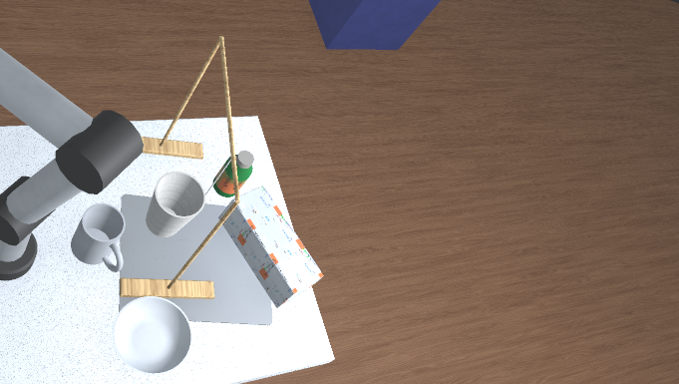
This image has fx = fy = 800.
- Based on this photo, what's the distance between the box at (270,246) and the cup at (176,200)?
A: 0.34 m B: 0.55 m C: 0.21 m
- C: 0.21 m
- How far into the scene is the box at (270,246), counting from the camera?
A: 1.38 m B: 0.77 m
- A: 1.38 m
- How far does the camera sit from the bottle at (226,178)?
A: 1.43 m B: 0.75 m
- A: 1.43 m
- In the actual world, the surface at (264,383) is how far from the bowl at (153,335)?
A: 1.06 m B: 1.69 m
- A: 1.06 m
- distance from camera to the surface at (304,228)?
A: 1.86 m B: 1.33 m C: 2.60 m
- C: 2.60 m
- The bowl at (153,335) vs the surface at (51,63), which is nearer the lens?
A: the surface at (51,63) B: the bowl at (153,335)
- B: the bowl at (153,335)
